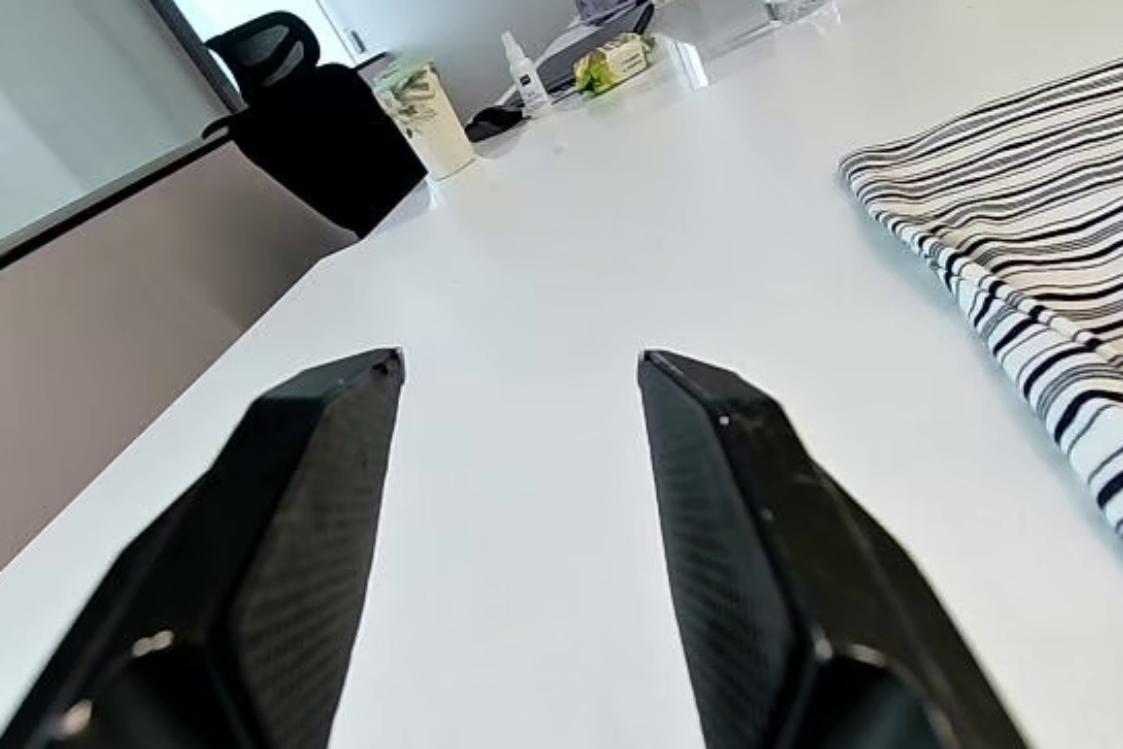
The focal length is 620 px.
- check: width of the cup @ (415, 98) < 17 centimeters? Return a boolean.
- true
- Looking at this photo, what's the depth of the cup @ (415, 98)?
- 81.8 centimeters
